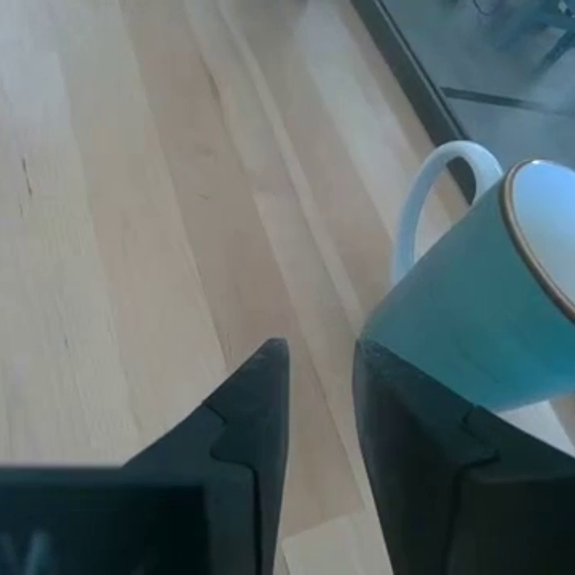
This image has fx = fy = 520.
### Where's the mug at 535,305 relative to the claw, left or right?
right

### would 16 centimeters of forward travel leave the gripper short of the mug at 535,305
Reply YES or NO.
NO.

